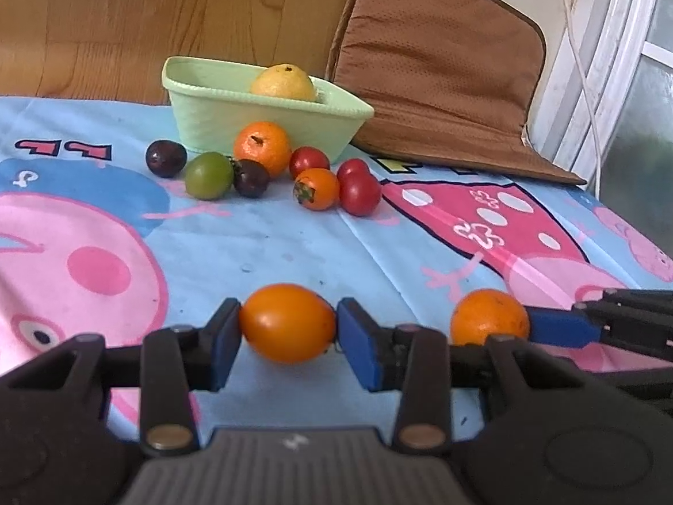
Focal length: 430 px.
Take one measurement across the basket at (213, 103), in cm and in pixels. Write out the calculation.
Actual span ~ 15.0 cm
Opposite edges: (171, 102), (363, 123)
Span in pixels = sqrt((363 - 171)**2 + (123 - 102)**2) = 193 px
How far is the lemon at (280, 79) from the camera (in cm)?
42.2
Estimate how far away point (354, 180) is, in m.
0.280
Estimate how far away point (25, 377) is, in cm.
7.1
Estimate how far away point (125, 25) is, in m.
0.408
